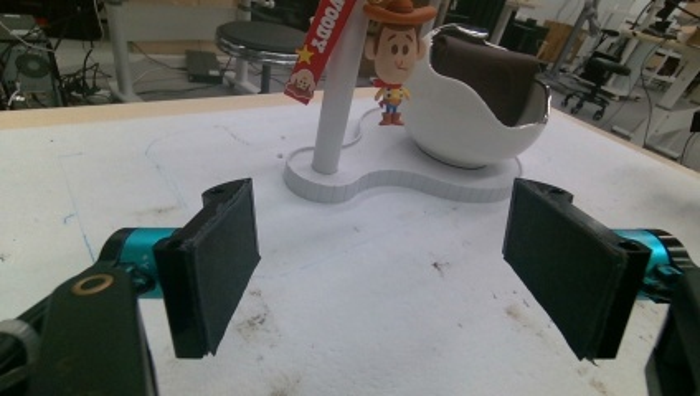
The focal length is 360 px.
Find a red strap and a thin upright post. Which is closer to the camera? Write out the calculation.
Red strap: pixel (317, 50), depth ≈ 20.8 cm
Thin upright post: pixel (340, 91), depth ≈ 24.0 cm
Depths: 20.8 < 24.0
Answer: red strap
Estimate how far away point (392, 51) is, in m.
0.209
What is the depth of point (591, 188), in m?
0.404
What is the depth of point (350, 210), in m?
0.265
